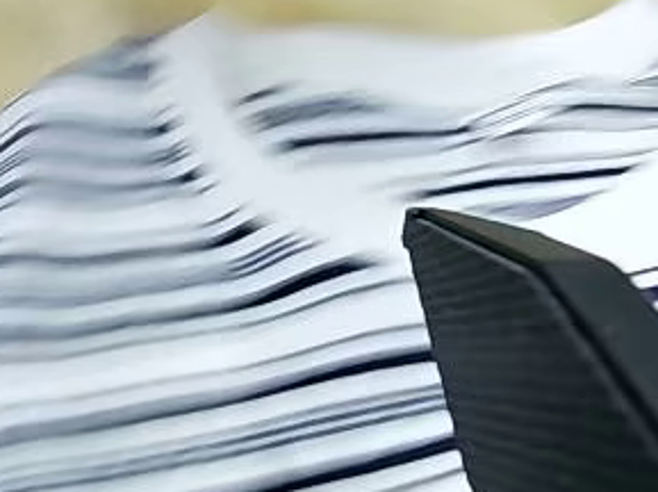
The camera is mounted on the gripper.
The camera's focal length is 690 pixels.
How much depth separates point [10, 486] from point [62, 169] in centimeters?
Answer:
Approx. 4.4 cm.
How much depth separates point [456, 306] from point [520, 208] in centimeters?
Answer:
Approx. 8.7 cm.
How much depth separates point [48, 335] from point [515, 124] in centimeters?
Answer:
Approx. 5.3 cm.
need distance point [520, 208] to point [272, 388]
I need it in centimeters.
Answer:
Approx. 7.8 cm.
Say the depth of point [272, 388]. I need it in centimeters.
Answer:
Approx. 14.4 cm.
Please determine how far apart point [456, 306] and point [10, 486] are. I need it in centimeters.
Answer:
Approx. 9.0 cm.
How far is point [48, 335] located from point [515, 124] in centimeters?
Answer:
Approx. 13.2 cm.
